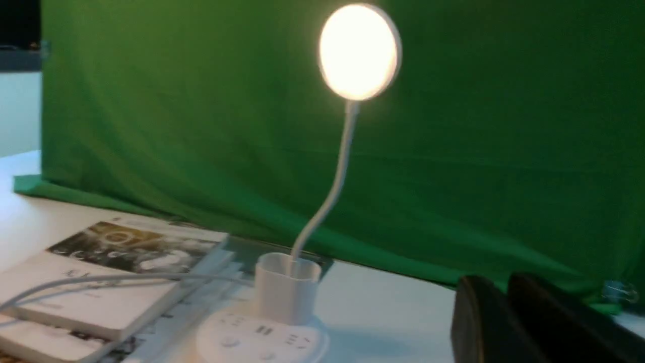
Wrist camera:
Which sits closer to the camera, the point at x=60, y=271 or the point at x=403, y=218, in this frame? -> point at x=60, y=271
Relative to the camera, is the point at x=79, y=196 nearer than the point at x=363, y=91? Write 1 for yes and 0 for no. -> 0
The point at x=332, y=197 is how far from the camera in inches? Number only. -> 18.8
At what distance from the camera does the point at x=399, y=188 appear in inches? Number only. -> 25.8
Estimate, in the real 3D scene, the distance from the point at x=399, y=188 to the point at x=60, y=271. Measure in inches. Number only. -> 17.3
